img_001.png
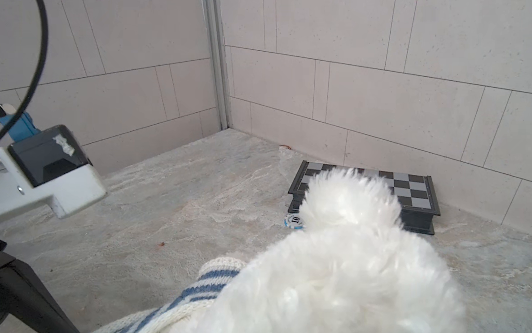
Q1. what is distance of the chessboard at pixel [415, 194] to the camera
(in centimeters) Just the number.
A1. 50

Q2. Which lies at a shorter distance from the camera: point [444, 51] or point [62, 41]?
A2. point [444, 51]

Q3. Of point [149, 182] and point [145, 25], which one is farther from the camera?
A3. point [145, 25]

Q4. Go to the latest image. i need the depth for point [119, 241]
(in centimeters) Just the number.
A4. 49

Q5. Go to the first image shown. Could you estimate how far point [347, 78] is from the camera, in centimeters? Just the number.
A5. 65

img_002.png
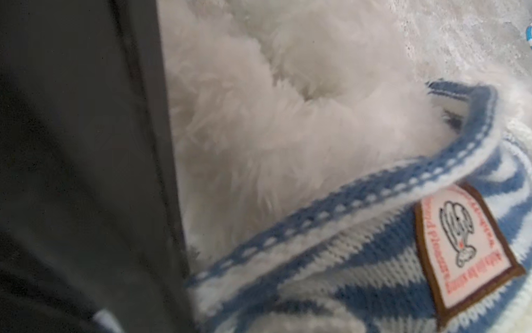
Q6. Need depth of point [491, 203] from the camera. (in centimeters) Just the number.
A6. 10

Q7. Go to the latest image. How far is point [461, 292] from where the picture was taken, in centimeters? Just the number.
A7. 9

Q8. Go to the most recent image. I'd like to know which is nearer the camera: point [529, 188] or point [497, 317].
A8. point [497, 317]

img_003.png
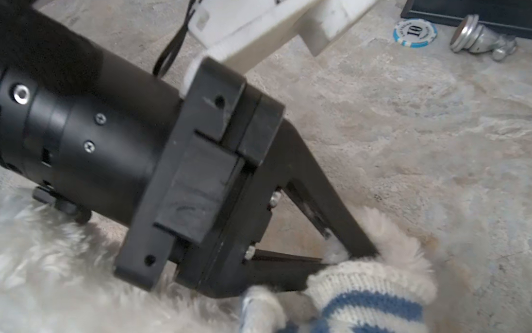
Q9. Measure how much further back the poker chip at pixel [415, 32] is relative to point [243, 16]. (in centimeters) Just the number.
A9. 23

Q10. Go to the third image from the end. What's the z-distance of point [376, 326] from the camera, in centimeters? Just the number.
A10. 8

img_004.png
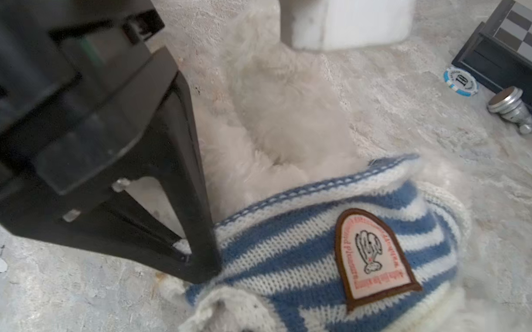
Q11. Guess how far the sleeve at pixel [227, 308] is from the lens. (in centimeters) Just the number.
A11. 11

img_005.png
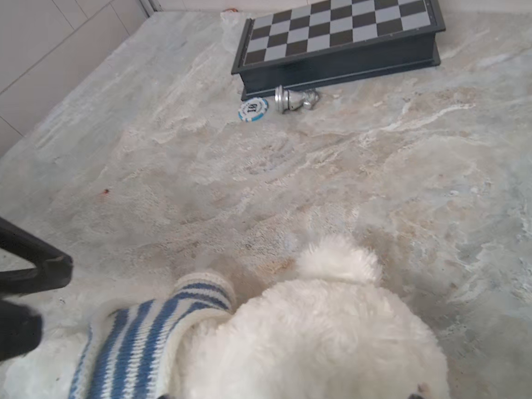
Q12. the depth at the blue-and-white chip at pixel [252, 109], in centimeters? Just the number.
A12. 42

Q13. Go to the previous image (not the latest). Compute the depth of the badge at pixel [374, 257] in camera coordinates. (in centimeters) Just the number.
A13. 13

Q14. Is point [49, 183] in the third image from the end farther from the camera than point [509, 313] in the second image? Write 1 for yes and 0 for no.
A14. 1

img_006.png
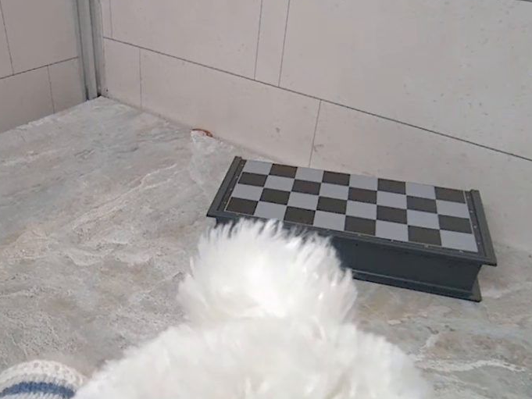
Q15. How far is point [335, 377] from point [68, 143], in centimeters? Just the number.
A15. 66

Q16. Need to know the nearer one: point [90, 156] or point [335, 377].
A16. point [335, 377]

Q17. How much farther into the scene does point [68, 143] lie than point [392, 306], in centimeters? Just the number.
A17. 22

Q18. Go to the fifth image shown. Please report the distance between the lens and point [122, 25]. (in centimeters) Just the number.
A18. 75

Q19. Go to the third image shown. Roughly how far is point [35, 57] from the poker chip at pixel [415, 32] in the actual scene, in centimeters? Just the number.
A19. 37

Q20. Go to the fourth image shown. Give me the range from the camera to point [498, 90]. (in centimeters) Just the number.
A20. 38

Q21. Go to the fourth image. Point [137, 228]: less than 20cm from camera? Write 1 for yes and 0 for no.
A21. 1

